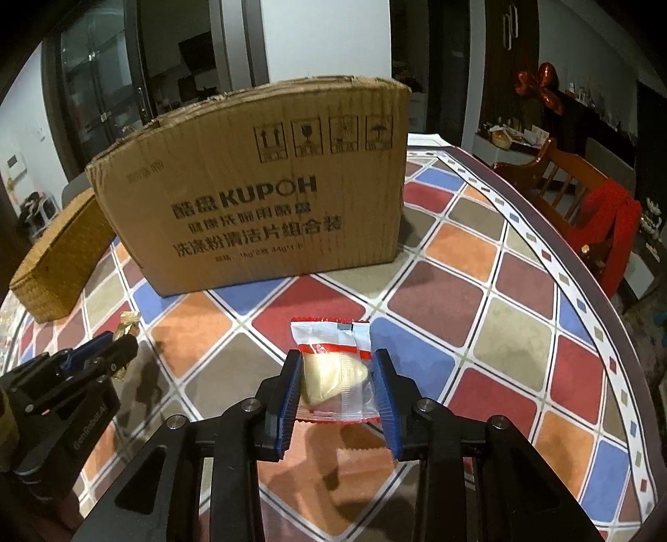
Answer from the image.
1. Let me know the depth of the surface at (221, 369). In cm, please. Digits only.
16.7
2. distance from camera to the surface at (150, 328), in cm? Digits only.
19.2
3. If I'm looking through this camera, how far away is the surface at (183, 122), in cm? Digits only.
10.5
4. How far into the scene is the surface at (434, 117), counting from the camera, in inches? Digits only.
101.8
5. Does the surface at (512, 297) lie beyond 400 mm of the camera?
nope
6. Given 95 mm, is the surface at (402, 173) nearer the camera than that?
nope
